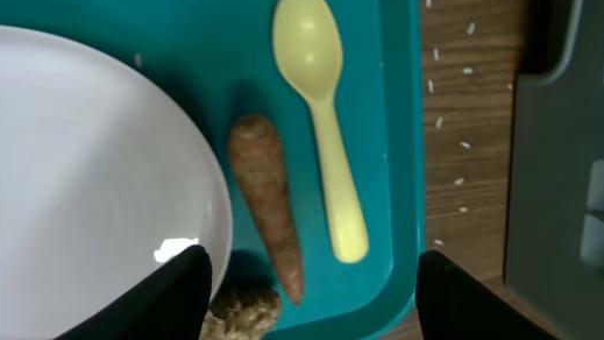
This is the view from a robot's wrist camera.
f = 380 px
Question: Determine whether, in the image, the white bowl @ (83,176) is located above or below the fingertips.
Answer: above

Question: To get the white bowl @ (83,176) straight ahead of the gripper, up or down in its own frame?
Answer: down

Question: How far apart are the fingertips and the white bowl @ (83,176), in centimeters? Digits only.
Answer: 15.0

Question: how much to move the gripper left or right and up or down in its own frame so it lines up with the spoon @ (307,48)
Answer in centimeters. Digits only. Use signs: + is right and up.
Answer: -0.3, 2.8

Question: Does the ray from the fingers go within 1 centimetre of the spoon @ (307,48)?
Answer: nope

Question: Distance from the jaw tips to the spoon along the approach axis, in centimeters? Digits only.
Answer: 11.2

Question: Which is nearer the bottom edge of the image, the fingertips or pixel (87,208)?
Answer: the fingertips

